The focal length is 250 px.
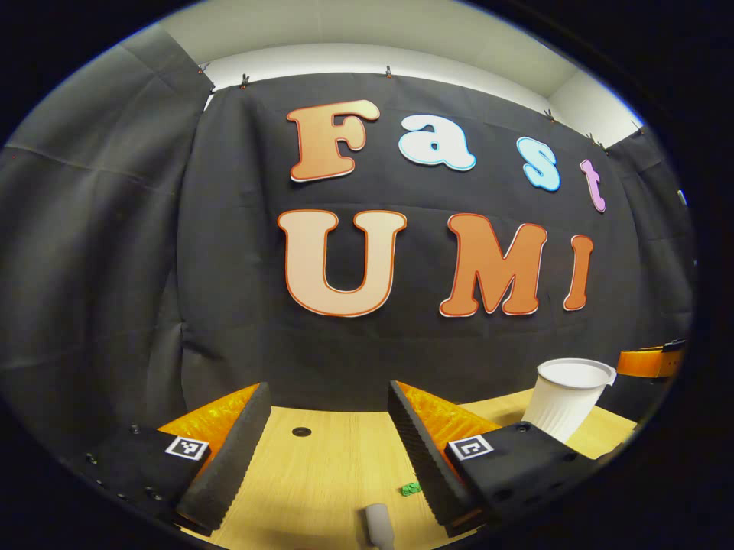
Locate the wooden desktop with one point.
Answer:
[330, 457]

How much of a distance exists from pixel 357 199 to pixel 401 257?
0.646 ft

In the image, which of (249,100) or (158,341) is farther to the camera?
(249,100)

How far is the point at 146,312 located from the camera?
0.378 m

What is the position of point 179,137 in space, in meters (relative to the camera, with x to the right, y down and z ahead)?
(-0.509, -0.457, 0.422)

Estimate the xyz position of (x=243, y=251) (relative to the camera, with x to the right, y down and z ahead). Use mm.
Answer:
(-318, -70, 566)

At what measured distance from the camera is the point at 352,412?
622mm

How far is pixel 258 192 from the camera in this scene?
0.592 m

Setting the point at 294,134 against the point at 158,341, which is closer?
the point at 158,341

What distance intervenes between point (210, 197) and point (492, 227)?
0.785 m

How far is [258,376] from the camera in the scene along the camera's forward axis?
0.567m

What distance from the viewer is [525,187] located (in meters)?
0.646

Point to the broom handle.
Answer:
(378, 523)

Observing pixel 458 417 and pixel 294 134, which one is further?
pixel 294 134

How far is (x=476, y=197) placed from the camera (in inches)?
24.60

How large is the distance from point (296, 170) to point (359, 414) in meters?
0.821

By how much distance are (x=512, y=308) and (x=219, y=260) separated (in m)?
0.821

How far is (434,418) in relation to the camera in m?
0.095

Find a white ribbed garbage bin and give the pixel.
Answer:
(563,397)

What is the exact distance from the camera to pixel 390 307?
591 millimetres

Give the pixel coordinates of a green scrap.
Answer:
[408, 488]
